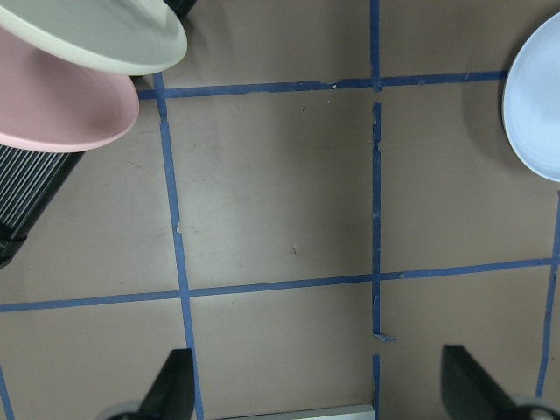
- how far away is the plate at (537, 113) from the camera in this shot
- I'd say 47.8 cm.
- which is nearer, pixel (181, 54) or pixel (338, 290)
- The nearer one is pixel (181, 54).
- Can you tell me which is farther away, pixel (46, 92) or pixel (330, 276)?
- Pixel (330, 276) is the farther one.
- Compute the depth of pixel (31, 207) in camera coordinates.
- Roughly 44.1 cm from the viewpoint.
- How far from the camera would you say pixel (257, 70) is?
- It's 44.3 cm away.
